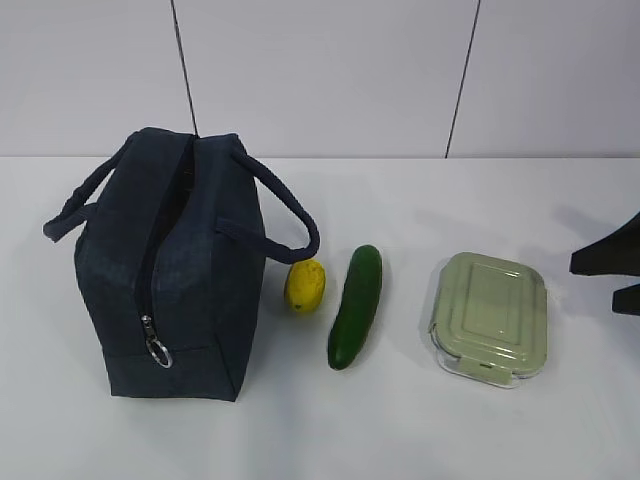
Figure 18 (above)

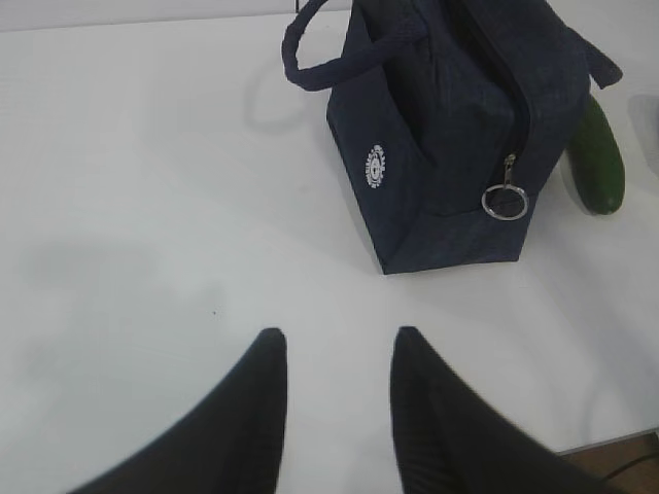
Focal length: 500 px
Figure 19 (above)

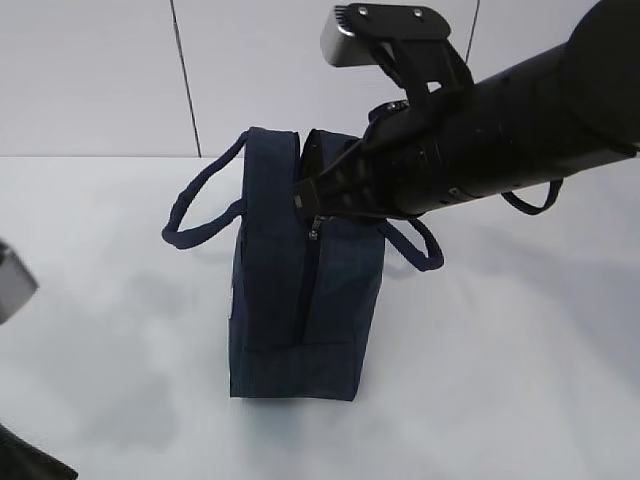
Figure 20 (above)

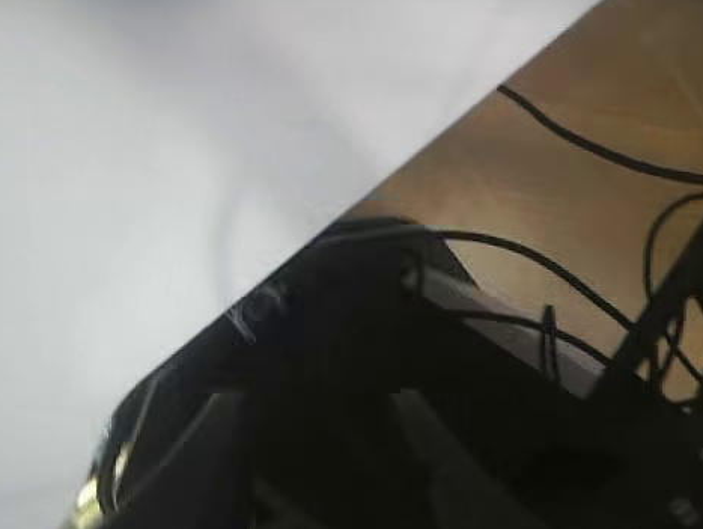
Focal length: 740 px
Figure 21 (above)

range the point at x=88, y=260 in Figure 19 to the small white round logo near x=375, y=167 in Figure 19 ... 234 millimetres
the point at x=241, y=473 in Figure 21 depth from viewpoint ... 102 millimetres
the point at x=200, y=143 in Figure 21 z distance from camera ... 287 millimetres
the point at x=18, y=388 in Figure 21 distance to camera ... 265 millimetres
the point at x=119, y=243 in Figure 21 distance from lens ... 277 millimetres
